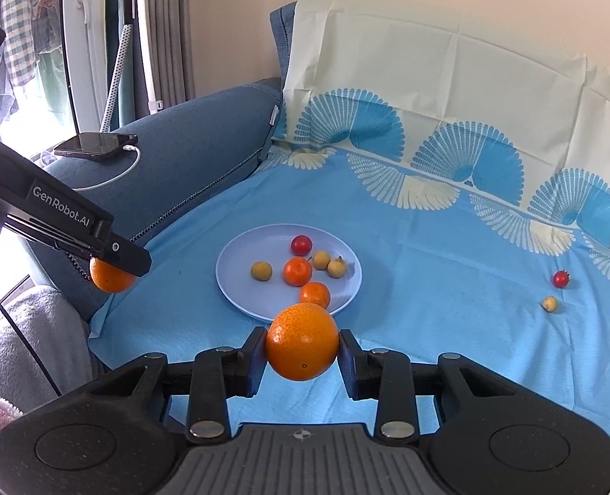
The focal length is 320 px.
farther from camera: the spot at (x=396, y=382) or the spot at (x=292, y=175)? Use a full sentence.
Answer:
Measured from the camera, the farther of the spot at (x=396, y=382) and the spot at (x=292, y=175) is the spot at (x=292, y=175).
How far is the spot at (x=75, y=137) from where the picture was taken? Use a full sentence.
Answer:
The spot at (x=75, y=137) appears at a camera distance of 17.1 in.
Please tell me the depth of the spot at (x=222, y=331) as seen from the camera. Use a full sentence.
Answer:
The spot at (x=222, y=331) appears at a camera distance of 14.3 in.
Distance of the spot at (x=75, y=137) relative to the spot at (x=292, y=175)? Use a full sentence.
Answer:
Measured point to point, the spot at (x=292, y=175) and the spot at (x=75, y=137) are 17.2 in apart.
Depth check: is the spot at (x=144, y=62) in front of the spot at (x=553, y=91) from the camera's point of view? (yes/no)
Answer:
no
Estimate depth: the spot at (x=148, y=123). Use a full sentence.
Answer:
The spot at (x=148, y=123) sits 19.5 in from the camera.
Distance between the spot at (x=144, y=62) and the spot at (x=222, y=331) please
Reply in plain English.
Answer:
Straight-line distance, the spot at (x=144, y=62) to the spot at (x=222, y=331): 31.9 in.
